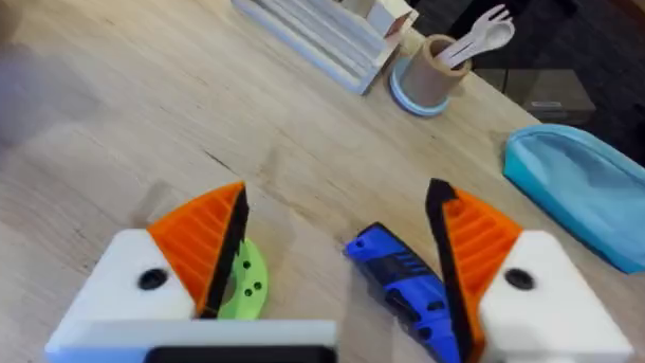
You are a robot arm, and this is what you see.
Estimate how far from the lens the disc at x=242, y=283 is. A rough figure will do. Tell me briefly.
Maybe 31 cm.

Camera distance of the blue screwdriver at x=402, y=283? A rough figure will do. Tell me briefly.
Around 32 cm.

distance camera the point at x=139, y=242
A rough figure will do. Tell me briefly.
About 13 cm.

the blue pouch at x=588, y=193 further from lens than the point at x=510, y=85
Yes or no?
no

What is the Euclidean distance between the white rack at x=314, y=34 and the disc at x=242, y=283? A rough figure will do. Tell me briefly.
Estimated: 28 cm.

Estimate how far the blue pouch at x=588, y=193 lies from the point at x=139, y=242 in the physical scene. A rough figure will do. Tell me briefly.
Close to 47 cm.

